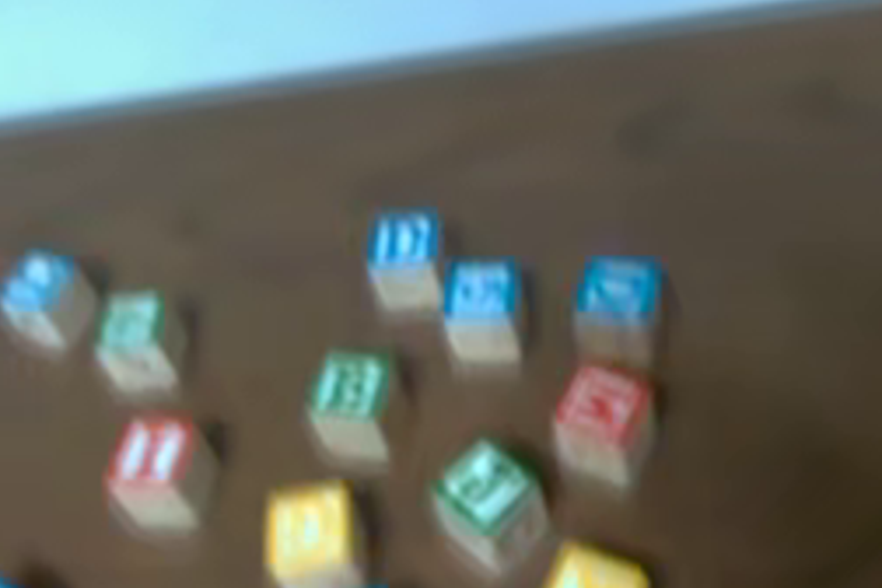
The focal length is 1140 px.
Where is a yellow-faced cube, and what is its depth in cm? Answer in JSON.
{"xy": [309, 509], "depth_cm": 42.4}
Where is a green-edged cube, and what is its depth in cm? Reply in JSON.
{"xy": [488, 505], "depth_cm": 41.2}
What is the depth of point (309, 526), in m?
0.42
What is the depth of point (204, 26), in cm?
65.5
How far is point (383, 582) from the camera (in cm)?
43.0
